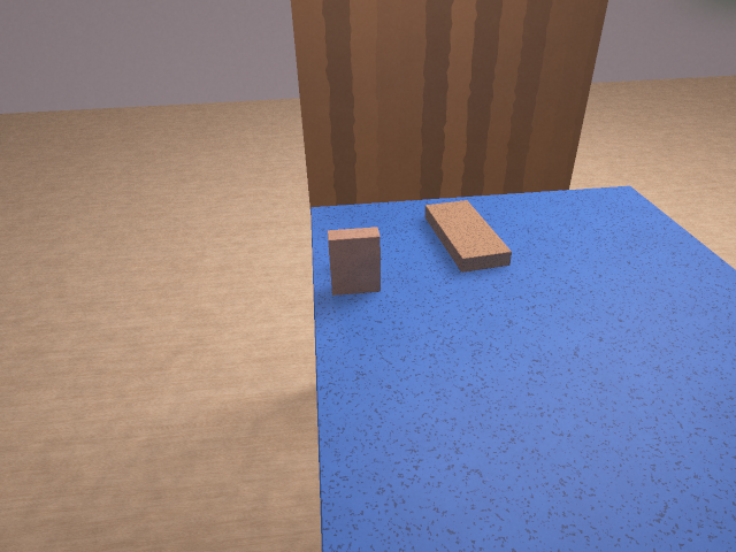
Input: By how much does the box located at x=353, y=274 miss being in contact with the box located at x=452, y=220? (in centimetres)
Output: Approximately 15.7 cm.
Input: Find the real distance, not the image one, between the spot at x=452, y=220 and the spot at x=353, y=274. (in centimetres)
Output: Approximately 29.1 cm.
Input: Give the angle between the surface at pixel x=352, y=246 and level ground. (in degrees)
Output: Approximately 90°.
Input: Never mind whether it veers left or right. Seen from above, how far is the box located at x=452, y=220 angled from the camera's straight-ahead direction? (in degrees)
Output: Approximately 11°.
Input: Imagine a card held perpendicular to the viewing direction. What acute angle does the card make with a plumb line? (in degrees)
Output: Approximately 34°.
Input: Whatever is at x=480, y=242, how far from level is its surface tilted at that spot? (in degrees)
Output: Approximately 0°.
